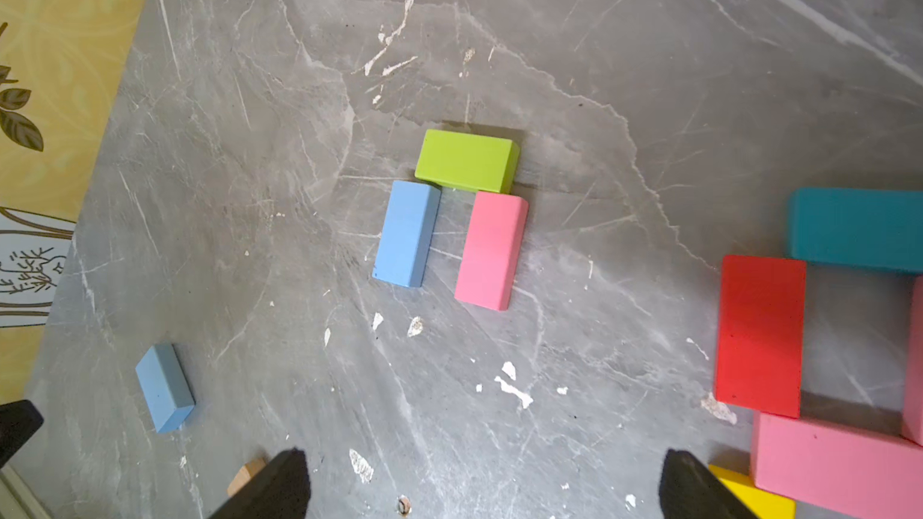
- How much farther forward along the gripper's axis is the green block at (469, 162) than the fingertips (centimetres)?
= 17.0
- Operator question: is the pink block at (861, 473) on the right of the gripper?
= Yep
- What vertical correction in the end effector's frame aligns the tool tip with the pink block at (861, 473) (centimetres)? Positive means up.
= -5.3
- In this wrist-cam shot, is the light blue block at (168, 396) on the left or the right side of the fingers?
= left
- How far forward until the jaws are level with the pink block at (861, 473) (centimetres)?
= 3.9
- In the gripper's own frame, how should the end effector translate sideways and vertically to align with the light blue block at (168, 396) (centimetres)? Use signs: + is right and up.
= [-23.5, -14.8]
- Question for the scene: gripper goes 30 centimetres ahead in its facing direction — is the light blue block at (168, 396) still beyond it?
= Nope
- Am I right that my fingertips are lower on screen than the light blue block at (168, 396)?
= Yep
